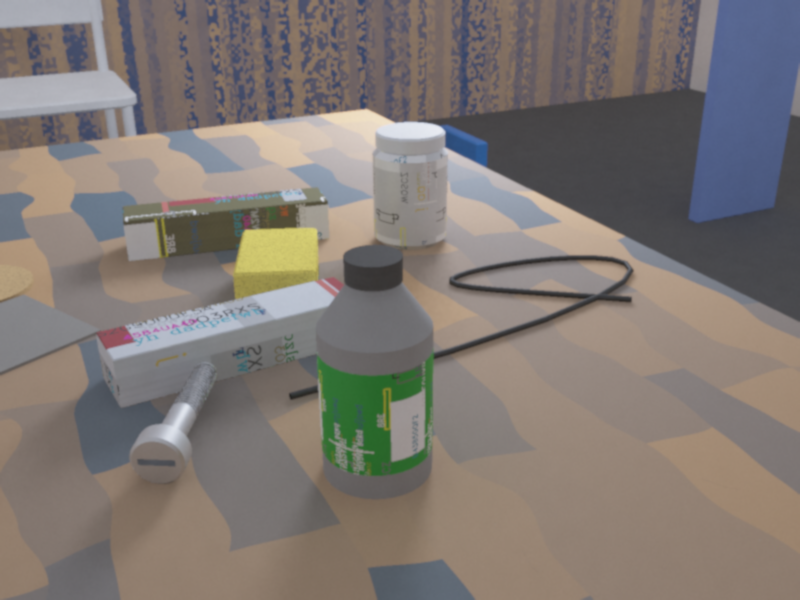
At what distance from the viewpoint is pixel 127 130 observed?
2290mm

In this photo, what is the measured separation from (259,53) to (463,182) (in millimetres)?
2756

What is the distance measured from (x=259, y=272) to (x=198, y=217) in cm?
14.9

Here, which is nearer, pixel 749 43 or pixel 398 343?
pixel 398 343

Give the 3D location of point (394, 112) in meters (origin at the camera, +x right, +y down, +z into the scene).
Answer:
(-0.024, -0.830, 3.861)

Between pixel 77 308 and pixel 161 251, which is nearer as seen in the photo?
pixel 77 308

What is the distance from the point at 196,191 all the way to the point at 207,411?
1.495 feet

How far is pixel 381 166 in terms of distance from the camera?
757 mm

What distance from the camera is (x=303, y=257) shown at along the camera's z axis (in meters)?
0.673

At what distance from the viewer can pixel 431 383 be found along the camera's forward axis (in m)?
0.458

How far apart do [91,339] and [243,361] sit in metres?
0.131

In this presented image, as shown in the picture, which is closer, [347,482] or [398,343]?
[398,343]

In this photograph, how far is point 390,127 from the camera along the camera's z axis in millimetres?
777

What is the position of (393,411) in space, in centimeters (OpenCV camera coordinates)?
(-0.3, 5.6, 44.1)

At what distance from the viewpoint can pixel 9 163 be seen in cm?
105.1

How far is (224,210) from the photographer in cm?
77.2

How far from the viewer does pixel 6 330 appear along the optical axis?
25.19 inches

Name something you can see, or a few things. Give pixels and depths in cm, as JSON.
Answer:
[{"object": "box", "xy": [218, 221], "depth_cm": 77.4}]
